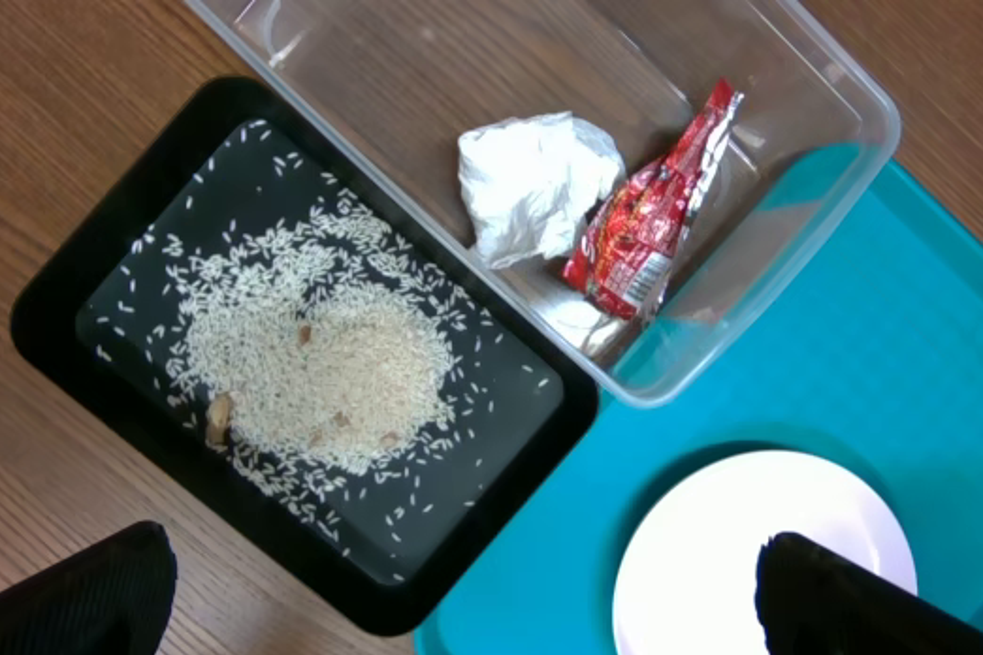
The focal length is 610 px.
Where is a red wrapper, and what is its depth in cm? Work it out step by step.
Location: (620, 264)
Edge pixels: (600, 307), (728, 83)
Size in the image = √((728 - 600)² + (307 - 83)²) = 258 px
Real size ≈ 13.5 cm
Depth = focal length × real size / size in the image = 610 × 13.5 / 258 = 31.9 cm
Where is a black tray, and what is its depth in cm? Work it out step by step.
Location: (385, 601)
Edge pixels: (111, 192), (498, 528)
Size in the image = √((498 - 111)² + (528 - 192)²) = 513 px
Real size ≈ 27.7 cm
Depth = focal length × real size / size in the image = 610 × 27.7 / 513 = 32.9 cm
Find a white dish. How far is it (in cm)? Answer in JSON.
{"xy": [757, 495], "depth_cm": 37.4}
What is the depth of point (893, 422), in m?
0.383
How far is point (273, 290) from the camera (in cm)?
35.3
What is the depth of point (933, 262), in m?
0.380
